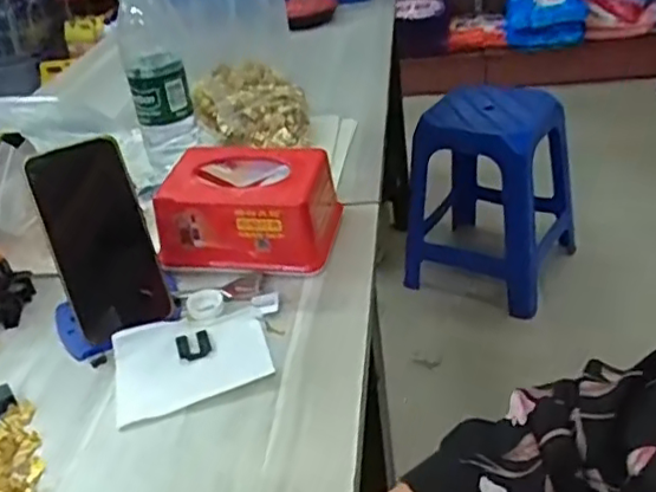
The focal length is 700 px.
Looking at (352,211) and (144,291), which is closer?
(144,291)

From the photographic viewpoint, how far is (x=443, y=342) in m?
1.602

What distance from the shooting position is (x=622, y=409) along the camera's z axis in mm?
312

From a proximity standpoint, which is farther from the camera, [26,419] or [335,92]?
[335,92]

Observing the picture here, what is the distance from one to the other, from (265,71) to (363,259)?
39.6 cm

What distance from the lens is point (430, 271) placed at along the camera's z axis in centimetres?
178.1

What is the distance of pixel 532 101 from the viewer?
1.529 m

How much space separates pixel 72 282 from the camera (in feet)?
1.846

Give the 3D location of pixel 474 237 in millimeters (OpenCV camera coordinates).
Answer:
(435, -26, 2082)

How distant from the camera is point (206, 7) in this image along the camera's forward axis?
812mm

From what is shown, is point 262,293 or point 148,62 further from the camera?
point 148,62

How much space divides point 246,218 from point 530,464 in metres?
0.344

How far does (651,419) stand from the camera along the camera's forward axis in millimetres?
299

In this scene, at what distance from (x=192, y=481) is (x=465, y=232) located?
5.562ft

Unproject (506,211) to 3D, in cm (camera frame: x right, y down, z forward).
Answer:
(48.5, -9.5, 190.4)

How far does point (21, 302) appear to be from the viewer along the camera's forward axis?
622 millimetres

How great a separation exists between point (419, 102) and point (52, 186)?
2.165m

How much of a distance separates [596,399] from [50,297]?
497 millimetres

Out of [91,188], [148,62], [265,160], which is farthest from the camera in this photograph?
[148,62]

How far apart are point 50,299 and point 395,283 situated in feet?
4.166

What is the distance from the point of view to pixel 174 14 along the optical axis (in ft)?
2.560

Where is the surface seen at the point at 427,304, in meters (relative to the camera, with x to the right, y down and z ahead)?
(0.240, 0.142, 1.697)

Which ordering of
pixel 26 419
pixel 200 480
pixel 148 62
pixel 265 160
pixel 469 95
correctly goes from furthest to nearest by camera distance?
pixel 469 95
pixel 148 62
pixel 265 160
pixel 26 419
pixel 200 480
